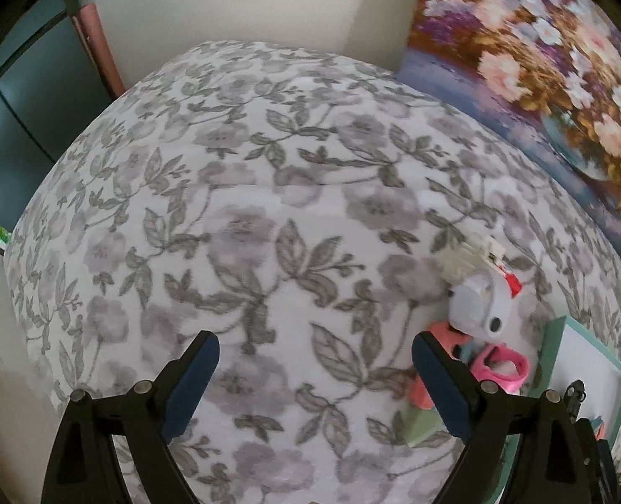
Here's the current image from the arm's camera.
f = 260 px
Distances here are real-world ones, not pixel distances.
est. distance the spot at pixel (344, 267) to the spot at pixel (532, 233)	10 inches.
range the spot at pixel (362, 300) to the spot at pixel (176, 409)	6 inches.
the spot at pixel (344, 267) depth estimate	8 inches.
